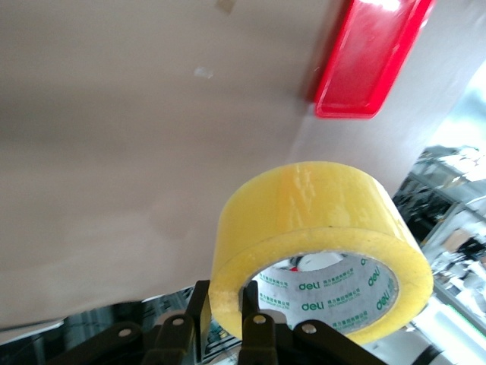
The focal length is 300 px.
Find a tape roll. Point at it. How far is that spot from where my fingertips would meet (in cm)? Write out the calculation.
Where the fingertips would meet: pixel (226, 297), depth ≈ 16.4 cm
Tape roll: pixel (299, 211), depth ≈ 12.6 cm
Forward = object depth - fingertip depth = 12.6 - 16.4 = -3.8 cm
Right of the fingertips ≈ 3.3 cm
Down from the fingertips ≈ -5.2 cm
Distance = √(forward² + right² + down²) = √((-3.8)² + 3.3² + (-5.2)²) = 7.2 cm
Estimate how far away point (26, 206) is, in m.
0.489
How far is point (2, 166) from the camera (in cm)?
43.6
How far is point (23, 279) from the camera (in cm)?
57.0
